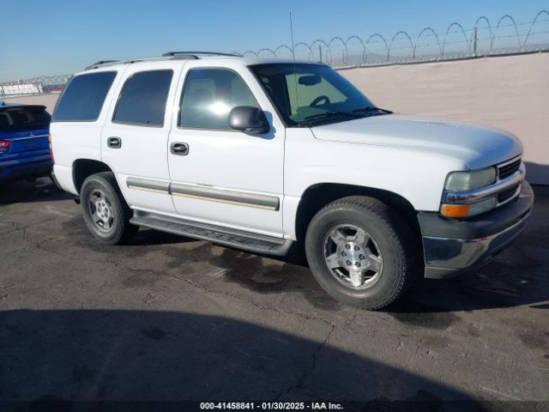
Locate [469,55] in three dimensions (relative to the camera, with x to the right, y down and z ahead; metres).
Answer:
(3.15, -2.43, 7.52)

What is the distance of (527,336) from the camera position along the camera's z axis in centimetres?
321

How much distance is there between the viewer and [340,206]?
3535 millimetres

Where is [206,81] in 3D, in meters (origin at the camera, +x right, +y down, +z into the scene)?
(-0.63, -1.15, 4.30)

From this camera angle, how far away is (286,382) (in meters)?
2.82

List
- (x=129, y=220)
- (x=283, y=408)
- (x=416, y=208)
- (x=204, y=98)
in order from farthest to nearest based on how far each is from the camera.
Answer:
(x=129, y=220)
(x=204, y=98)
(x=416, y=208)
(x=283, y=408)

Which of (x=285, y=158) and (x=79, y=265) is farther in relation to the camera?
(x=79, y=265)

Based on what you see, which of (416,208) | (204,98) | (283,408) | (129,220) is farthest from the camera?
(129,220)

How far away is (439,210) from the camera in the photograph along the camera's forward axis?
3.12m

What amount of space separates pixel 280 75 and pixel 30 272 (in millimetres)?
3191

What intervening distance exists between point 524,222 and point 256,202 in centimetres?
212

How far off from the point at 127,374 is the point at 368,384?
4.96ft

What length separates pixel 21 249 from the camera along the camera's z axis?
18.1 feet

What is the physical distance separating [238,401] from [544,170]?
6573 millimetres

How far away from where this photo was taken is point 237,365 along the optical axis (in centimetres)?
301

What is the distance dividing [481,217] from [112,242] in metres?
3.99

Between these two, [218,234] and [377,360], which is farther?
[218,234]

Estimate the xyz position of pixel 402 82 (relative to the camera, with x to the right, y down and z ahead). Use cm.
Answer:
(225, -216, 818)

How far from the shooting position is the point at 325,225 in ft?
11.9

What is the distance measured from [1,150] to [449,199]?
7.20 m

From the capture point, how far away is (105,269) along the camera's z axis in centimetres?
476

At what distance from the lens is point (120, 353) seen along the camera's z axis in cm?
322

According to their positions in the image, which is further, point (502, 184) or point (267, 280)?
point (267, 280)
